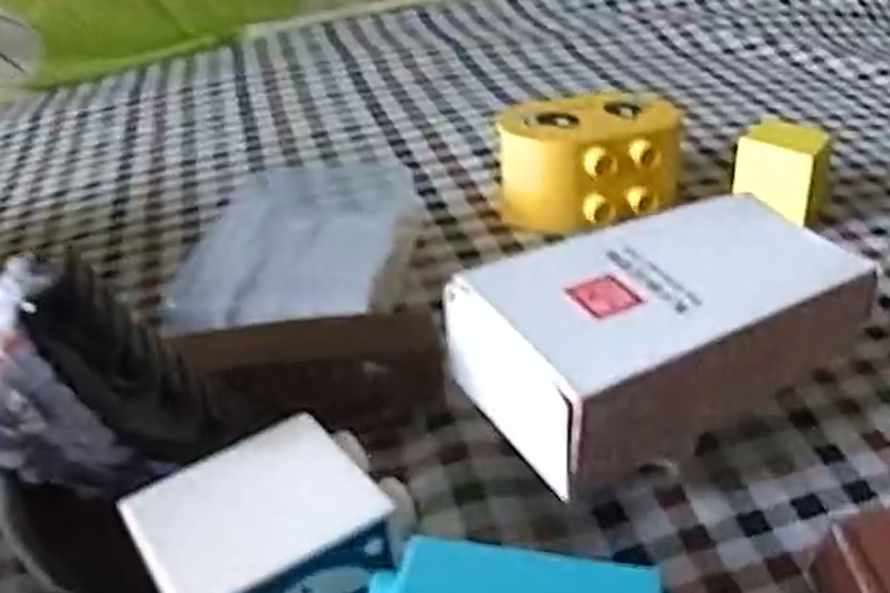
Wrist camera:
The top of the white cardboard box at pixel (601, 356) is 1.8 inches above the work surface.
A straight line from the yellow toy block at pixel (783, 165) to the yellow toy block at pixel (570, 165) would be 2.7 inches long.
